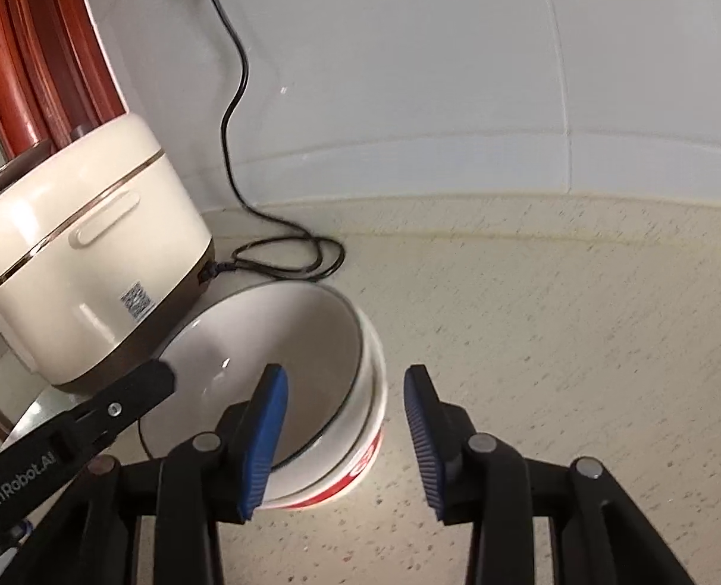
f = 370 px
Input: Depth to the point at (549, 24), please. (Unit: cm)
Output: It's about 18.1cm away.
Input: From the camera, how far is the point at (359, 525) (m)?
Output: It's about 0.163m away.
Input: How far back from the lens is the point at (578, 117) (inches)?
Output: Approximately 8.6in.
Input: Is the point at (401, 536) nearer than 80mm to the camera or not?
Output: no
